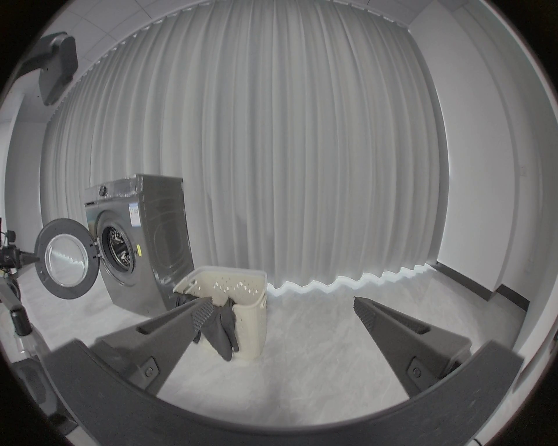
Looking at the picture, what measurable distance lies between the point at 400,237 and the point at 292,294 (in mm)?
972

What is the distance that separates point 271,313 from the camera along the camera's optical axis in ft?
2.79

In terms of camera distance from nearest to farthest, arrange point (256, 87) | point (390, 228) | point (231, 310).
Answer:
point (231, 310) < point (256, 87) < point (390, 228)

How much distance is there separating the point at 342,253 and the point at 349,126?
2.925 feet

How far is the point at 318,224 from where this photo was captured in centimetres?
98.4

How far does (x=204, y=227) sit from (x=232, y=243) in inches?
9.21

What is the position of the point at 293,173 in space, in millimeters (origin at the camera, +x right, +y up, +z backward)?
(88, 309, -920)

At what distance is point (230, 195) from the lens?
0.97 meters

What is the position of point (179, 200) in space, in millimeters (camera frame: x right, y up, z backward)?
(-651, 146, -869)

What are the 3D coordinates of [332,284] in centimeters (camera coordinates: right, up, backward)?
(41.9, -48.5, -110.0)

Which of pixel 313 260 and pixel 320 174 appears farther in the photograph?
pixel 313 260

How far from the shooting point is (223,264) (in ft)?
3.41

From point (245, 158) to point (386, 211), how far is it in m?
1.06

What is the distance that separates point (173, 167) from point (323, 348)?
4.779 ft

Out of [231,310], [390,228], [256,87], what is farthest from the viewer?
[390,228]

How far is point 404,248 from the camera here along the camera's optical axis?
1023 mm

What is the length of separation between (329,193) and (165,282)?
3.689 ft

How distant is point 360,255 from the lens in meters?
1.04

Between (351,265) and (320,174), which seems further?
(351,265)

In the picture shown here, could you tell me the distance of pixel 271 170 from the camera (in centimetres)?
90.6

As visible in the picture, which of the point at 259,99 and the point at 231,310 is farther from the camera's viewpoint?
the point at 259,99

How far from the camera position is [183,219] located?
0.92 meters

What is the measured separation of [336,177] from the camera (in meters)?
0.91
